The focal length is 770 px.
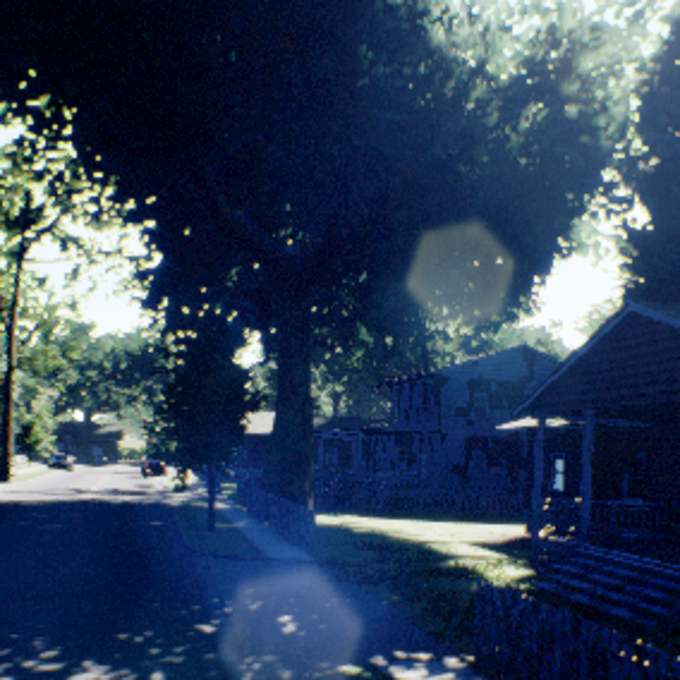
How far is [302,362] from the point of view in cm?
3608

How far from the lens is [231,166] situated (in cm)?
3628

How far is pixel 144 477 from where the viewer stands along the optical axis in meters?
67.6

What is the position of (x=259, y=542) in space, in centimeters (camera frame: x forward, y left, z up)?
(2383, 248, -648)

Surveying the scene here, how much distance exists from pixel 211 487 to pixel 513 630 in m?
18.3

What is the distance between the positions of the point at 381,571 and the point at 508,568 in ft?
13.7

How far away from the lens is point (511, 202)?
103ft

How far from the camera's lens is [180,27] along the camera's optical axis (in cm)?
2752

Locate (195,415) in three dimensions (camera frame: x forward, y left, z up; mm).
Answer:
(25229, 4649, -2587)

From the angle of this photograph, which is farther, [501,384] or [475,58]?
[501,384]

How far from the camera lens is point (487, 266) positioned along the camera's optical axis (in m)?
32.2

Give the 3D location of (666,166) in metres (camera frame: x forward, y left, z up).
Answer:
(27.80, -11.84, 6.10)

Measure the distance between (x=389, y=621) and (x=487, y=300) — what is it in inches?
877

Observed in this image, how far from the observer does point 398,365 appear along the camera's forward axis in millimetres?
79371

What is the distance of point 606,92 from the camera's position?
79.7ft

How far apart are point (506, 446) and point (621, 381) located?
29084 millimetres

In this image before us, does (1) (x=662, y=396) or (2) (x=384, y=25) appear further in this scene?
(2) (x=384, y=25)

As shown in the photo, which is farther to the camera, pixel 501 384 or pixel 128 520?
pixel 501 384

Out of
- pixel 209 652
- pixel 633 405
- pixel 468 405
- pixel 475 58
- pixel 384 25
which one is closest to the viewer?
pixel 209 652

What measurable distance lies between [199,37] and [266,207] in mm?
13838

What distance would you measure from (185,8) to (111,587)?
21.2 m

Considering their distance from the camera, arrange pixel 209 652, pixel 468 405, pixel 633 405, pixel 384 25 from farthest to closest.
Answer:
pixel 468 405 > pixel 384 25 > pixel 633 405 > pixel 209 652

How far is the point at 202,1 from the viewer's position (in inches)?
1072
